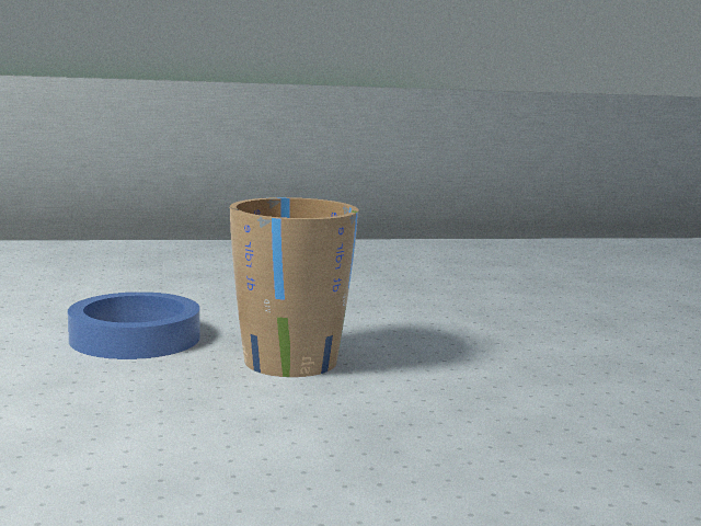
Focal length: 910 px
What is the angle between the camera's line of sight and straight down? 77°.
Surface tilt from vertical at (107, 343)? 0°.
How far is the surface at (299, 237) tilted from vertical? 3°.
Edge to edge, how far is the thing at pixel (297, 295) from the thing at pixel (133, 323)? 0.043 m.
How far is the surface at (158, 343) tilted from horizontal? 90°.
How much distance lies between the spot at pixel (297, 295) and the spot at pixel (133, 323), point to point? 0.133 m.
